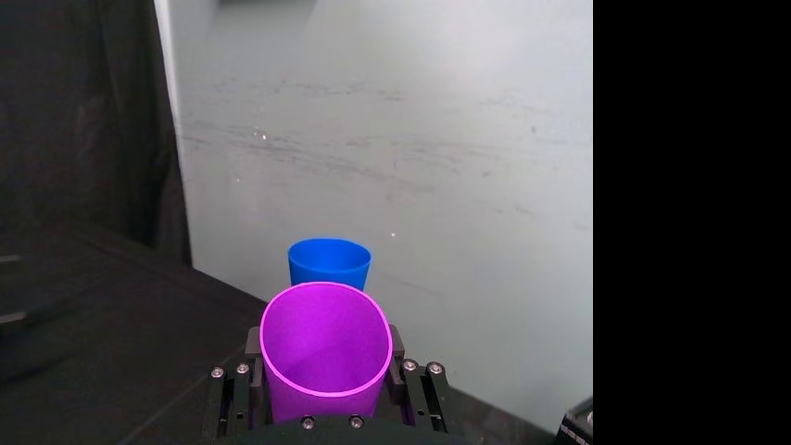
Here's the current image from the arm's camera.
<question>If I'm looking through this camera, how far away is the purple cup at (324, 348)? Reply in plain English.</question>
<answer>Looking through the camera, the purple cup at (324, 348) is about 17.4 cm away.</answer>
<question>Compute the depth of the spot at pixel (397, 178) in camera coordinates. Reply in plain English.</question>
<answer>The depth of the spot at pixel (397, 178) is 64.2 cm.</answer>
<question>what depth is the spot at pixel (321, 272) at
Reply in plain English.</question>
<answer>The spot at pixel (321, 272) lies at roughly 25.2 cm from the camera.</answer>
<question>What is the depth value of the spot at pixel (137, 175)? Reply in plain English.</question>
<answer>In this image, the depth of the spot at pixel (137, 175) is roughly 92.8 cm.</answer>
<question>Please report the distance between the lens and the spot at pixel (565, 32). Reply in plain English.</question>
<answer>In camera coordinates, the spot at pixel (565, 32) has a depth of 45.2 cm.</answer>
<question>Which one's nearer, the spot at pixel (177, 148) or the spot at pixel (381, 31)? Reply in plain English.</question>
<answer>Between the spot at pixel (177, 148) and the spot at pixel (381, 31), the one that comes first in depth is the spot at pixel (381, 31).</answer>
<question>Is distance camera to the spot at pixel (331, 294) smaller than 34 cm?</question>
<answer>yes</answer>
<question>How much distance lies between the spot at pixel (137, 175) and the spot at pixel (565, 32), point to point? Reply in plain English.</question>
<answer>The 3D distance between the spot at pixel (137, 175) and the spot at pixel (565, 32) comes to 88.8 cm.</answer>
